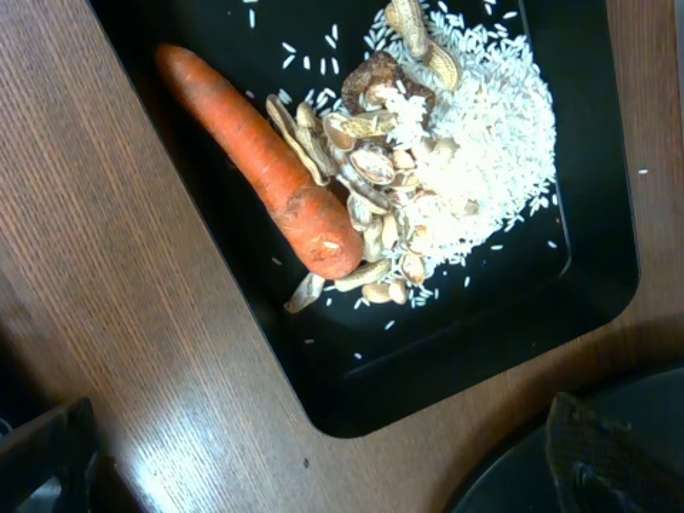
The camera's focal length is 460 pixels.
From where the picture was taken, the spot at pixel x=287, y=221 is about 207 mm away.
The distance between the lens and the spot at pixel x=533, y=234 is 269 mm.
The estimated depth of the spot at pixel x=317, y=240 from the camera is 209 mm.
The estimated depth of the spot at pixel x=458, y=133 from the camera is 222 mm.
Checking the spot at pixel x=519, y=97 against the spot at pixel x=586, y=382, the one with less depth is the spot at pixel x=519, y=97.
The distance from the spot at pixel x=586, y=382 to the spot at pixel x=519, y=97 is 202 mm.
